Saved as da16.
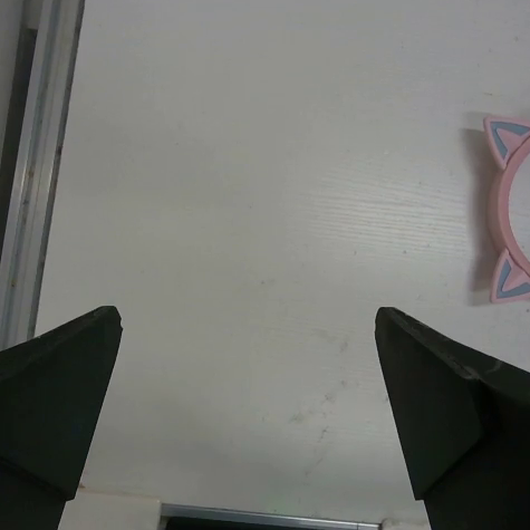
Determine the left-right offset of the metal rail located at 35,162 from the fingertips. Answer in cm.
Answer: 21.5 cm to the left
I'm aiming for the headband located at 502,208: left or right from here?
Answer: right
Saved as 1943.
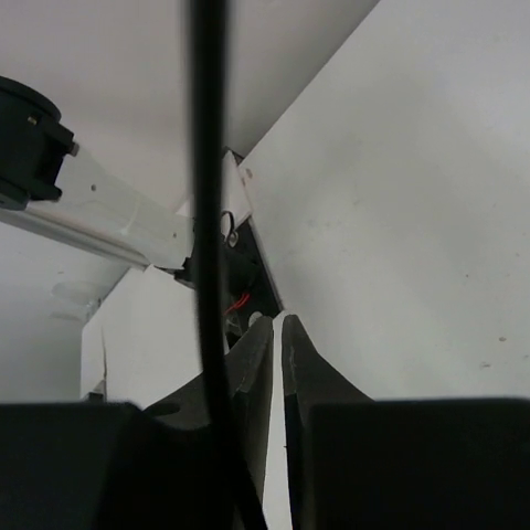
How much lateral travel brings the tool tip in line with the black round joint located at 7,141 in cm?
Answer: 22.1 cm to the left
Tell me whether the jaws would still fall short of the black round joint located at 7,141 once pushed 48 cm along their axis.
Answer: no
